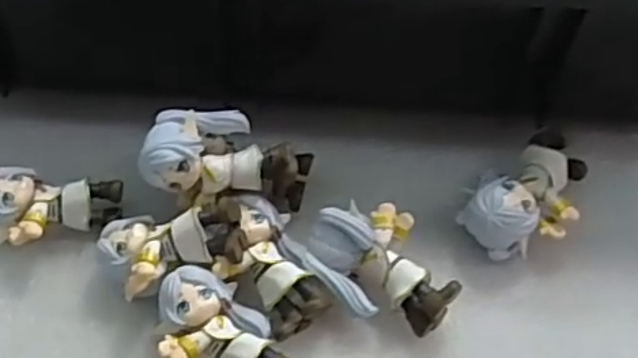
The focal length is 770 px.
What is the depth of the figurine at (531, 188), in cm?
32.6
